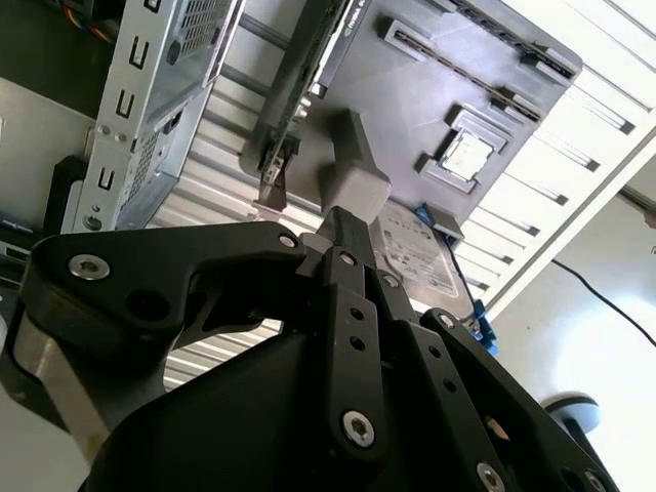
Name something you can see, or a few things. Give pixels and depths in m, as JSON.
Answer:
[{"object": "processor chip", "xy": [466, 155], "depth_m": 0.343}]

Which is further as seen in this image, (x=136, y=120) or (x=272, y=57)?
(x=272, y=57)

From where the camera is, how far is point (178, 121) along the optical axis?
31.3 cm

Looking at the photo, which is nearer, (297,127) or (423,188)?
(297,127)

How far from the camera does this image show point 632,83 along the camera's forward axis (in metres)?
0.332

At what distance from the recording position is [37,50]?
244 millimetres

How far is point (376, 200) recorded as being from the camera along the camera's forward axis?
8.90 inches

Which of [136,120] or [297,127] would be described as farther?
[297,127]

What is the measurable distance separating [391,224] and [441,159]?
75mm

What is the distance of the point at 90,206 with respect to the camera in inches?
7.57

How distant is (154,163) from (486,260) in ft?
1.089

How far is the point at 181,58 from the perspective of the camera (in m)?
0.190

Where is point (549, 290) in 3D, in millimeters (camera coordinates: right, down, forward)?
(844, 172, 1523)

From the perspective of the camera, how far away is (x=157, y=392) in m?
0.069

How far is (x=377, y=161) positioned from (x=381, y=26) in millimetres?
106

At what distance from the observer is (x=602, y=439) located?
2.094 meters

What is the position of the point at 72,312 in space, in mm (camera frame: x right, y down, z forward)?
(-40, 11, 64)

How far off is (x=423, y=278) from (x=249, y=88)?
0.671 ft
